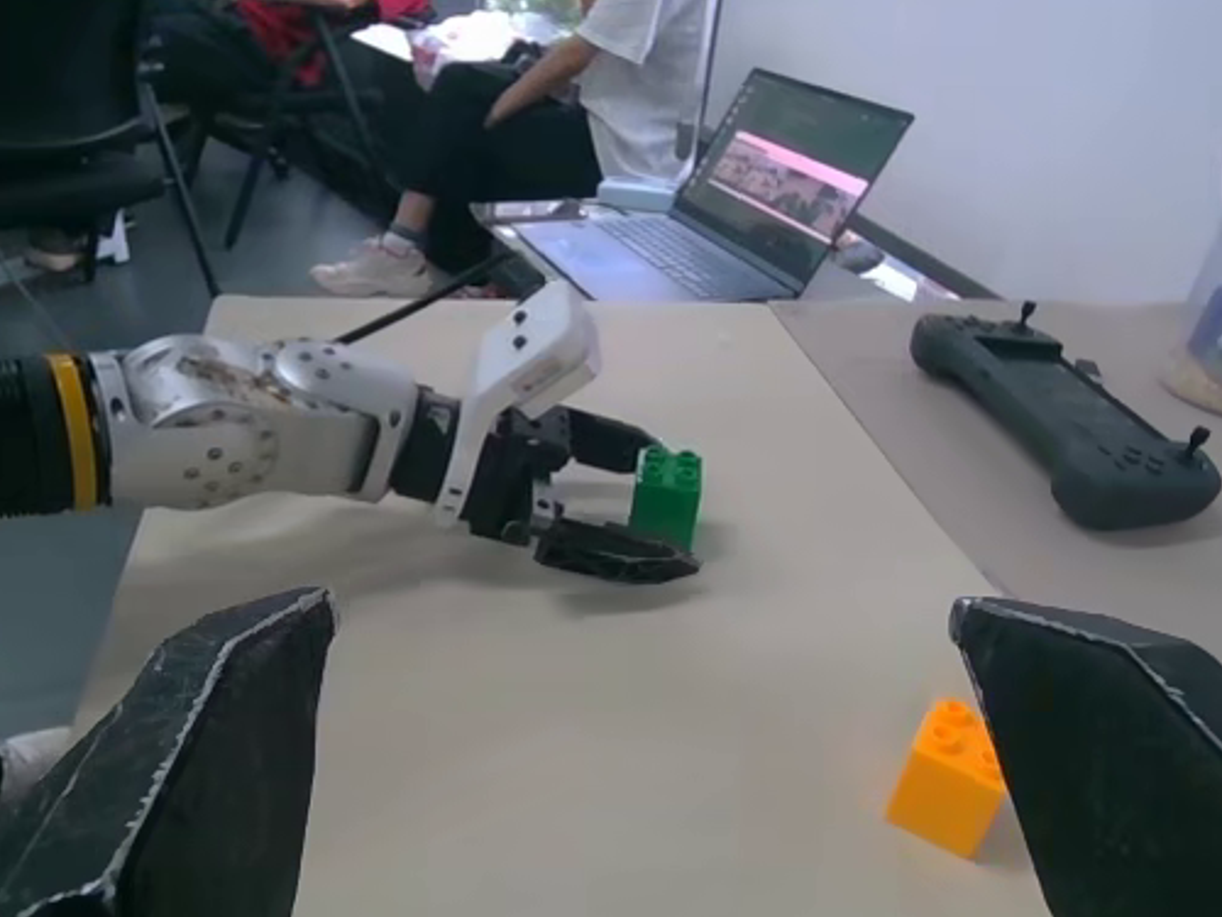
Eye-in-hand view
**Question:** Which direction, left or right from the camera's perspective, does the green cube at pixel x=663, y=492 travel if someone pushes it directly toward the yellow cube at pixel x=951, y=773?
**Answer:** Right

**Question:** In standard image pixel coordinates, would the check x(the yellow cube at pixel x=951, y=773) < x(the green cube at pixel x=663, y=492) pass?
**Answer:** No

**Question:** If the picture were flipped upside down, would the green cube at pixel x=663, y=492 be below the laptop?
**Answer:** No

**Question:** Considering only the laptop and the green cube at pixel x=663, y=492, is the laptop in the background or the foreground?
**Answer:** The background

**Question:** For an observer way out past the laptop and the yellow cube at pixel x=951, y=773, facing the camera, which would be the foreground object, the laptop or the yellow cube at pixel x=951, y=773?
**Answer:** The laptop

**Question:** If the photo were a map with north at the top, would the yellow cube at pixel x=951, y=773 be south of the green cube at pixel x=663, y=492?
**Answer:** Yes

